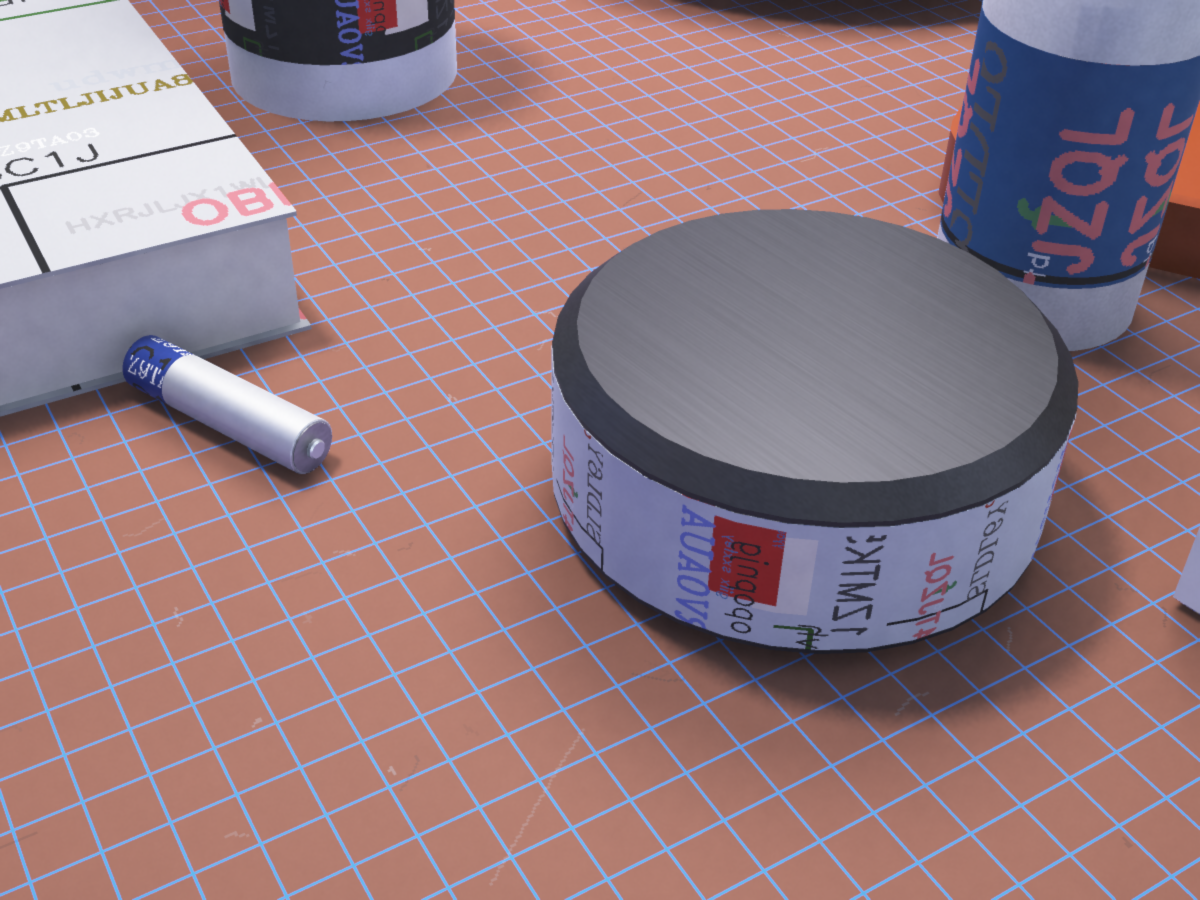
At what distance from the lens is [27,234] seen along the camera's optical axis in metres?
0.265

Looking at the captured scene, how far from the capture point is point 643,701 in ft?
0.708

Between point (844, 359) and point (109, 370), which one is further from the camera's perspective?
point (109, 370)

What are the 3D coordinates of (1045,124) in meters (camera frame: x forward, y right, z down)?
(0.262, 0.081, -0.059)

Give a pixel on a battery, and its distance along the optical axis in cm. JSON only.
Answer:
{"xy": [228, 404], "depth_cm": 25.5}

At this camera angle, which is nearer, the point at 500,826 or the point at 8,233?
the point at 500,826

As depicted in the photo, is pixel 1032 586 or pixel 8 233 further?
pixel 8 233

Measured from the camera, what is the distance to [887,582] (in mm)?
210

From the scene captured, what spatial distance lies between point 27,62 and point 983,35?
20.7 cm

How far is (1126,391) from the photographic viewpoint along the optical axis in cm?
27.9

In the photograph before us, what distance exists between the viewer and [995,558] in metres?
0.218

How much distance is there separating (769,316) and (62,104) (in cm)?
16.8

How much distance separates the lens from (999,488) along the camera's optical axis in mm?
207

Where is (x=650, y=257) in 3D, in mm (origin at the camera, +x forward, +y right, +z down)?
(248, 9, -33)

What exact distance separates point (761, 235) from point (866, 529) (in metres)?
0.072

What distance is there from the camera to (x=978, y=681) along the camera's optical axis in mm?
220

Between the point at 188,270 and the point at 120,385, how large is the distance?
2.6cm

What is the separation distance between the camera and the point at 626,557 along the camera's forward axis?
223 mm
